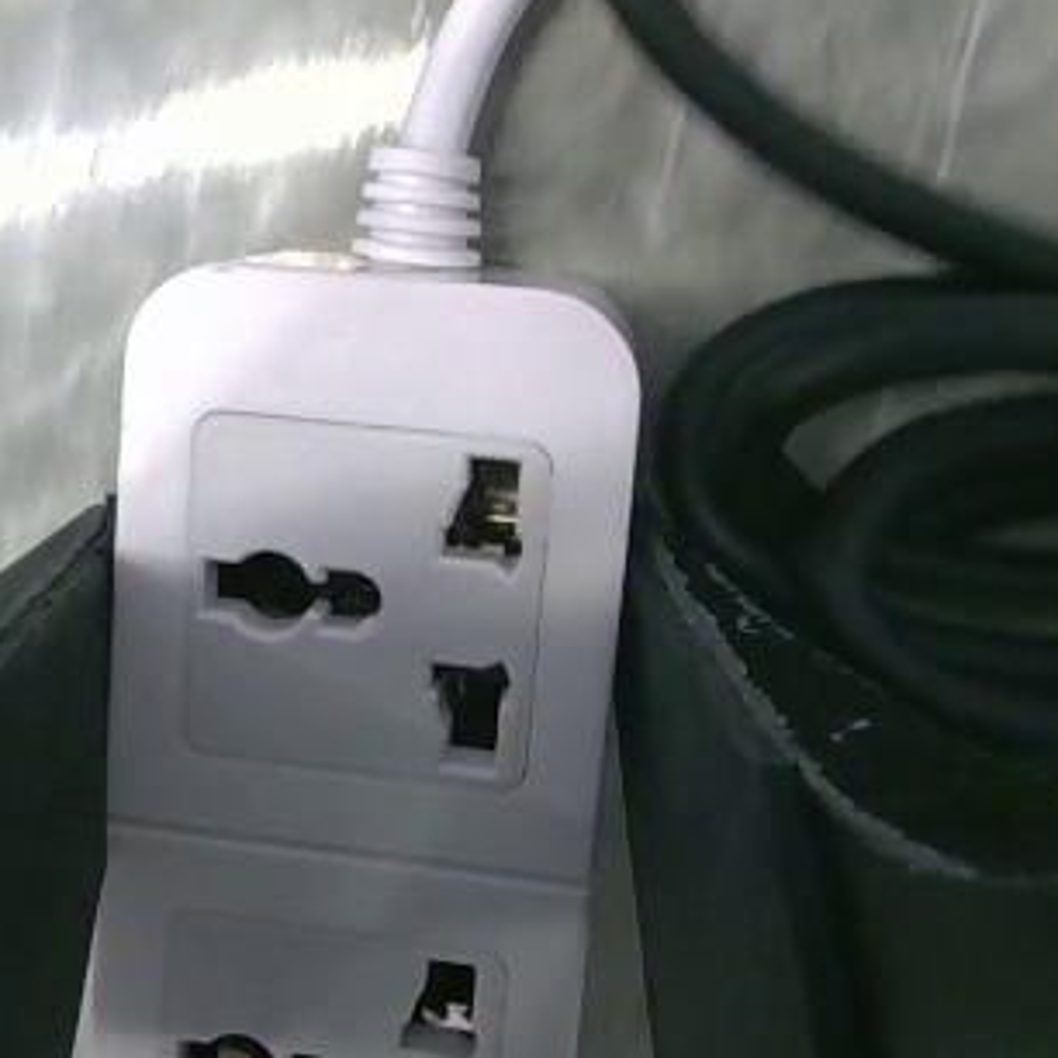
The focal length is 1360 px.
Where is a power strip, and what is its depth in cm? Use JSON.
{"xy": [375, 475], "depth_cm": 12.4}
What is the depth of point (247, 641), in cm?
12.7
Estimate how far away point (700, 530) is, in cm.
14.0
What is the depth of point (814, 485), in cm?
14.8
